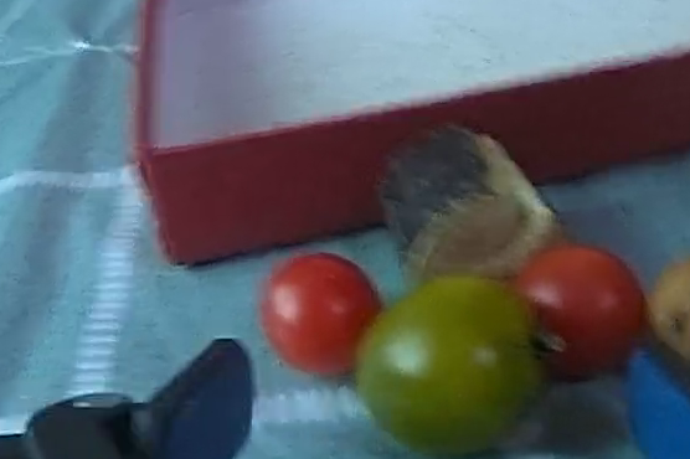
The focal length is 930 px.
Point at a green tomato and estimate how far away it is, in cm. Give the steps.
Location: (446, 375)
Edge pixels: (395, 437), (509, 287)
Size in the image = √((509 − 395)² + (437 − 287)²) = 188 px
Real size ≈ 3.4 cm
Distance from the camera = focal length × real size ÷ size in the image = 930 × 3.4 ÷ 188 = 16.8 cm
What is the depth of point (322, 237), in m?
0.232
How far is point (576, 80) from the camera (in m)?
0.225
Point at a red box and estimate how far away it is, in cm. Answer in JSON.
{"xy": [632, 5], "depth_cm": 33.3}
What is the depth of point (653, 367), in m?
0.124
